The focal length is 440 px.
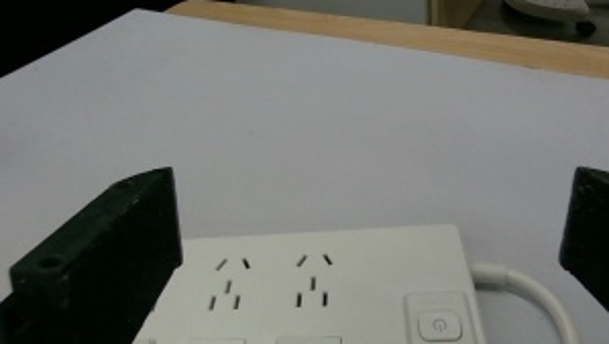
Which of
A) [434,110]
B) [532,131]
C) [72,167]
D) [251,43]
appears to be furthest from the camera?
[251,43]

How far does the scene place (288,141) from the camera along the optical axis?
1.149 ft

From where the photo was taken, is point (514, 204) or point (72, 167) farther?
point (72, 167)

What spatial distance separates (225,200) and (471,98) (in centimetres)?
21.1

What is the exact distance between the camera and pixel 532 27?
1577 mm

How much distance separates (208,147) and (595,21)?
1755mm

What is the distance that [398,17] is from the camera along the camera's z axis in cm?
148.0

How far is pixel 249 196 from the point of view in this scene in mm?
311

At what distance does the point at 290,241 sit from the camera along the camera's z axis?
0.24 metres

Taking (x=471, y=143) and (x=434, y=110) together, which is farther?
(x=434, y=110)

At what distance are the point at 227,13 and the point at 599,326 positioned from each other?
58.0 centimetres

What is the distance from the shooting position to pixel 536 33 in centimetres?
153.8

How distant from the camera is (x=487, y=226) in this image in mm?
256

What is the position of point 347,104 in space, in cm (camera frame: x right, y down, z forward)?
(3.7, -5.8, 37.6)

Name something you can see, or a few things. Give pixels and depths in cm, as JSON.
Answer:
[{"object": "power button", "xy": [443, 328], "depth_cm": 18.8}]

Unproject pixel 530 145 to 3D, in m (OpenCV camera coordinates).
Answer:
(0.158, -0.019, 0.300)

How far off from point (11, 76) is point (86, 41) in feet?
0.32

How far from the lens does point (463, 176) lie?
0.29 meters
